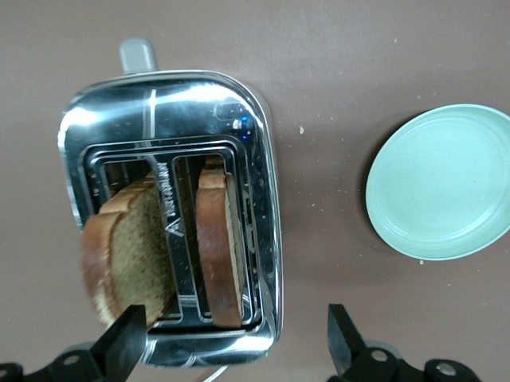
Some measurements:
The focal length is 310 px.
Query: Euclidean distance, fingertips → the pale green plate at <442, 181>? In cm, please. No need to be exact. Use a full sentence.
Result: The pale green plate at <442, 181> lies roughly 34 centimeters from the fingertips.
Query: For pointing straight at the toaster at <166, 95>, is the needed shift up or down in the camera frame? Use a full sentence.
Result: In the camera picture, the jaws need to travel toward the toaster at <166, 95> by going up.
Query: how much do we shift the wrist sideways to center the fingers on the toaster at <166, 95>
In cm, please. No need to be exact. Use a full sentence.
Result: I need to move sideways to line up with the toaster at <166, 95>, and the move is 5 centimeters to the left.
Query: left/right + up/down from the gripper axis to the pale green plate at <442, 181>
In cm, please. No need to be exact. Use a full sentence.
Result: The sideways and vertical offset from the gripper's axis to the pale green plate at <442, 181> is 25 centimeters to the right and 6 centimeters up.
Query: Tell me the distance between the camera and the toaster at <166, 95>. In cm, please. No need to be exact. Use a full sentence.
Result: From the viewpoint of this photo, the toaster at <166, 95> is 20 centimeters away.
